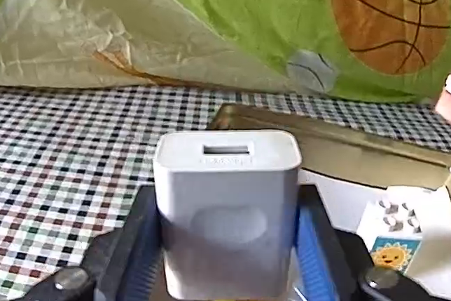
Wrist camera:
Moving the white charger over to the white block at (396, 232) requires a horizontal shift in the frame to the right.
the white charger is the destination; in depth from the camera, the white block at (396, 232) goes closer
